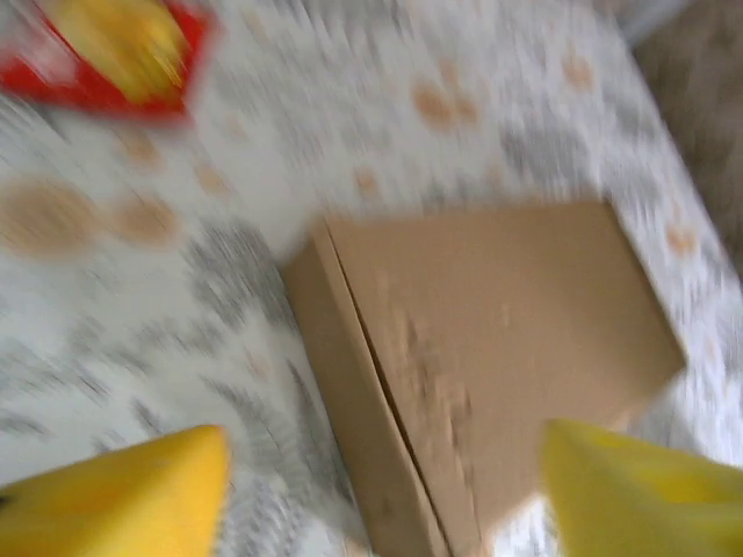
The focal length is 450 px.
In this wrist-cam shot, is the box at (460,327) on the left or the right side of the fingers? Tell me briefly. Confirmed: right.
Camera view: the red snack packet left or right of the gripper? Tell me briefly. Should be left.
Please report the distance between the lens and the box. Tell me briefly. Looks like 9.3 inches.
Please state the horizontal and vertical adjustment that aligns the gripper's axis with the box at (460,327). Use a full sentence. The gripper should go 1.7 inches to the right and 2.1 inches down.
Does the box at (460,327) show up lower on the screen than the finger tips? No.
